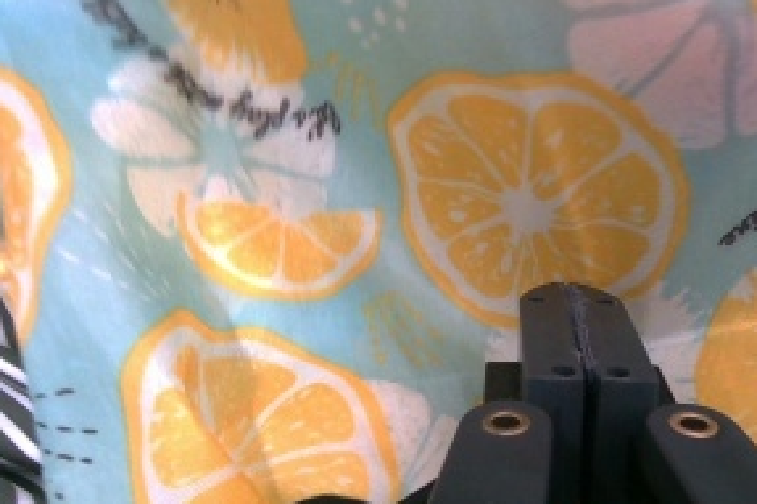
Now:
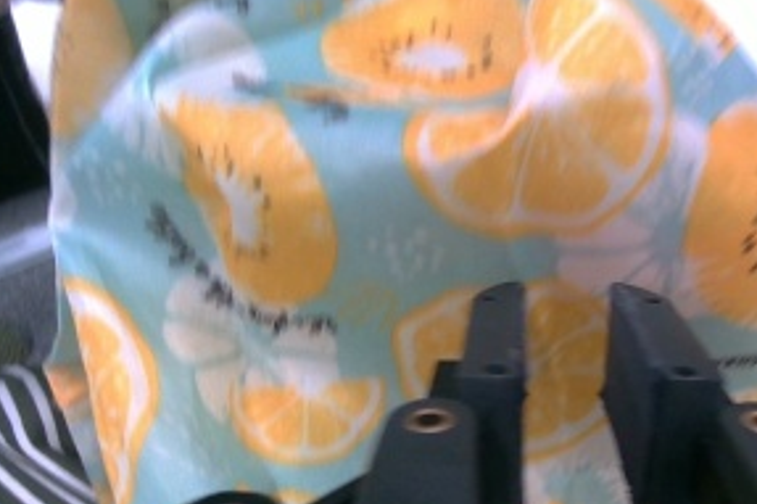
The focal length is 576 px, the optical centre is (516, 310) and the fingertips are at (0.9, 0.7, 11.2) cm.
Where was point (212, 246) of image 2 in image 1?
[170, 29]
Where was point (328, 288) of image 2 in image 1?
[307, 76]
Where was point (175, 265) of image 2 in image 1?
[120, 48]
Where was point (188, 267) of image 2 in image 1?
[139, 51]
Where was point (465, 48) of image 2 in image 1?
out of view
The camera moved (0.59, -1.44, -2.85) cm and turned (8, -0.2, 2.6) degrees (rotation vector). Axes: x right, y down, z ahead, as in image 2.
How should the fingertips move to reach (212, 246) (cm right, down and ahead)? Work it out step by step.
In image 1: (170, 29)
Lens distortion: small
Without the rotation = (170, 29) rotated by (-8, 0.2, -2.6) degrees = (181, 138)
Parallax in y = 138 - 246 = -108 px
Pixels from centre = 138 - 310 = -172 px
Depth = (focal length × move down - pixels from centre × move ahead) / parallax = (576 × (-1.44) - (-172) × (-2.85)) / (-108) = (-829.44 - 490.2) / (-108) = -1319.64 / (-108) = 12.2 cm
Right of the camera = (x - centre x) × depth / focal length = (212 - 516) × 12.2 / 576 = -6.4 cm
Down from the camera = (y - centre y) × depth / focal length = (246 - 310) × 12.2 / 576 = -1.4 cm
Offset = (right, down, depth) - fingertips = (-6.4, -1.4, 12.2) - (0.9, 0.7, 11.2) = (-7.3, -2.1, 1.0) cm
Between the fingers? no
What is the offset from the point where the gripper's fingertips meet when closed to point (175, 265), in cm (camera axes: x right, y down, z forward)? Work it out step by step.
In image 1: (120, 48)
Lens distortion: small
Without the rotation = (120, 48) rotated by (-8, 0.2, -2.6) degrees = (133, 157)
Parallax in y = 157 - 265 = -108 px
Pixels from centre = 157 - 310 = -153 px
Depth = (focal length × move down - pixels from centre × move ahead) / parallax = (576 × (-1.44) - (-153) × (-2.85)) / (-108) = (-829.44 - 436.05) / (-108) = -1265.49 / (-108) = 11.7 cm
Right of the camera = (x - centre x) × depth / focal length = (175 - 516) × 11.7 / 576 = -6.9 cm
Down from the camera = (y - centre y) × depth / focal length = (265 - 310) × 11.7 / 576 = -0.9 cm
Offset = (right, down, depth) - fingertips = (-6.9, -0.9, 11.7) - (0.9, 0.7, 11.2) = (-7.8, -1.6, 0.5) cm
Between the fingers? no
